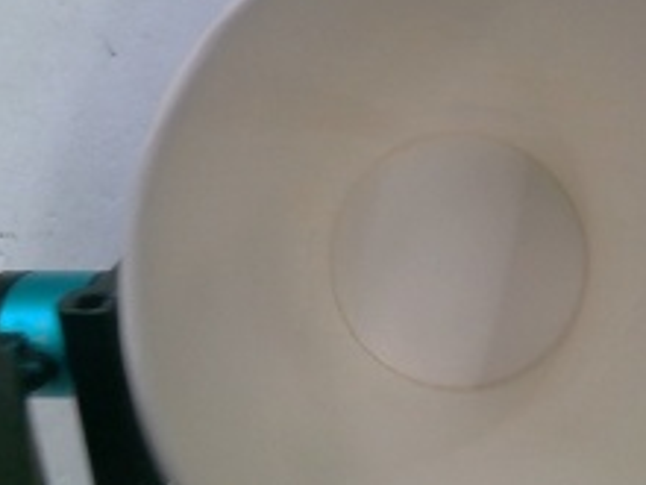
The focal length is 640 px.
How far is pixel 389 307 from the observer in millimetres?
116

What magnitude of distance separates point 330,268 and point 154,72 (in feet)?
0.22

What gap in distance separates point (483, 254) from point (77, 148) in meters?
0.09

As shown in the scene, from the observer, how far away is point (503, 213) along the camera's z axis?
0.12m

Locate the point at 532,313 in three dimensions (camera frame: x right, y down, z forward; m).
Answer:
(0.041, 0.014, 0.120)

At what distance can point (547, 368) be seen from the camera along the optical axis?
3.99 inches

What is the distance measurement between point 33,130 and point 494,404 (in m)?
0.12

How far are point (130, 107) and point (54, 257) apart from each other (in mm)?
37

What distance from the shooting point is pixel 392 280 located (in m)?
0.12

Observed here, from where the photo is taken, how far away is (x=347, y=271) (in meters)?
0.12

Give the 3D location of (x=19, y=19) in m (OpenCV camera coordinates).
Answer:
(-0.068, -0.051, 0.151)

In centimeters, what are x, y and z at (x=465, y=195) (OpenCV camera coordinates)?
(2.8, -0.9, 12.0)

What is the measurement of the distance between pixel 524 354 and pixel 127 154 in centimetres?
9.5

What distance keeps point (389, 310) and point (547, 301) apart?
3.1 cm

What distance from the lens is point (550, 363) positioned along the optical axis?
0.10 meters

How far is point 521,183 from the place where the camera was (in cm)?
11.5

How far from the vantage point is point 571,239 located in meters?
0.11

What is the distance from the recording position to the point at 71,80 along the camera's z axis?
0.15 meters
